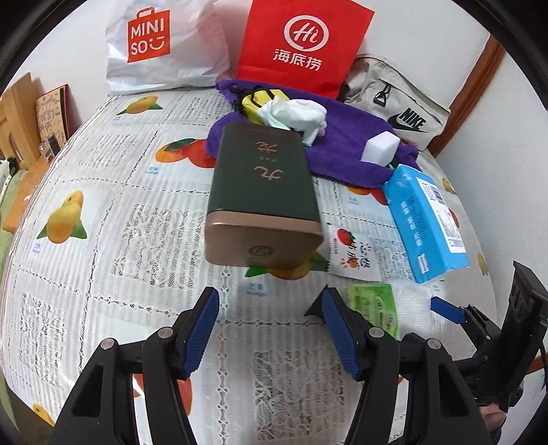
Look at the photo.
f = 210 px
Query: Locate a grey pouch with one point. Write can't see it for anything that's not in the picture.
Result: [407, 119]
